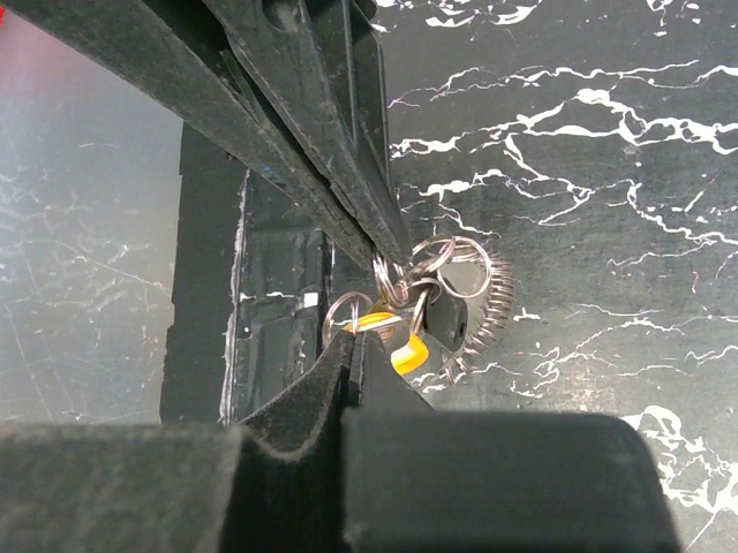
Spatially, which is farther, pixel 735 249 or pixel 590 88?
pixel 590 88

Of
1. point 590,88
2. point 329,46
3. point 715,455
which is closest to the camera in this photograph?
point 329,46

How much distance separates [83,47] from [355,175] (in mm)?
67

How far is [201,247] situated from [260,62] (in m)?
0.29

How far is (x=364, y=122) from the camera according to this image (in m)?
0.16

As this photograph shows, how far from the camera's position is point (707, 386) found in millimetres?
283

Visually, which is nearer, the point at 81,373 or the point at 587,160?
the point at 587,160

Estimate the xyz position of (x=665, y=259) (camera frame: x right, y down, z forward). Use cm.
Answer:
(18.4, -1.0, 30.4)

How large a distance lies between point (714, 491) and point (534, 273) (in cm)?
15.8

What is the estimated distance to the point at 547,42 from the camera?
0.36 m

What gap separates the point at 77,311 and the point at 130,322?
2.07 inches

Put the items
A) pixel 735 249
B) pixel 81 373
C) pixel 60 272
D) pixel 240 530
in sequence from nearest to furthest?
pixel 240 530 → pixel 735 249 → pixel 81 373 → pixel 60 272

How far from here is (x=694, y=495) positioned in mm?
272

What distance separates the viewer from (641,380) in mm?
292

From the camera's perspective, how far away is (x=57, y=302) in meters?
0.41

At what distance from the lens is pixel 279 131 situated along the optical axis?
129 mm

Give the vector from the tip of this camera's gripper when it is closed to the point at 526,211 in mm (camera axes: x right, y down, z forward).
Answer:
(110, -63, 183)

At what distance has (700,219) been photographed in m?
0.30

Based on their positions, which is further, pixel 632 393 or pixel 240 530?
pixel 632 393

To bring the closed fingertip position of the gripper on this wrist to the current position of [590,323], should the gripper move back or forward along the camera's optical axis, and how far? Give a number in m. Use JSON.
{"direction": "forward", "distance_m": 0.157}

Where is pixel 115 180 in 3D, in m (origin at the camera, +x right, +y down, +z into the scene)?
(-0.213, -0.081, 0.425)

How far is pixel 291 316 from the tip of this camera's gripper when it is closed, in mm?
217

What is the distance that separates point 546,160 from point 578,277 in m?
0.08

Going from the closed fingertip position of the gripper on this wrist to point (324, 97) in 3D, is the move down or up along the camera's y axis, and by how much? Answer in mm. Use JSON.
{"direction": "up", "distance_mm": 63}

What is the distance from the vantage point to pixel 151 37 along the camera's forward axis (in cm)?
10.8

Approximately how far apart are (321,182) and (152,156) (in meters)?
0.34

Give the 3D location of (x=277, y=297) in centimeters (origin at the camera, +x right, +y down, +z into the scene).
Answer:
(-6.6, 1.6, 36.5)
